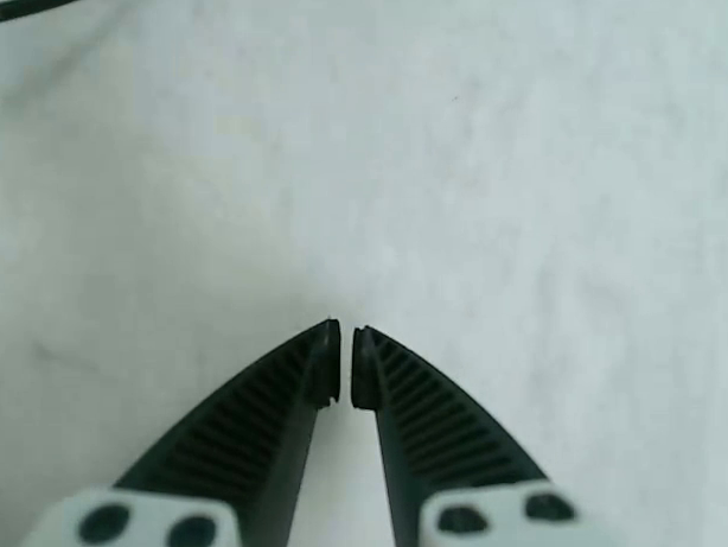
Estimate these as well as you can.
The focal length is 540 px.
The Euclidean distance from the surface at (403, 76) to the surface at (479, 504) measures 5.2 inches.
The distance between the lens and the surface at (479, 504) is 3.1 inches.
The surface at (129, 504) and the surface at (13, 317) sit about 4.1 inches from each other.
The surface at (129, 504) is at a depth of 3.0 inches.
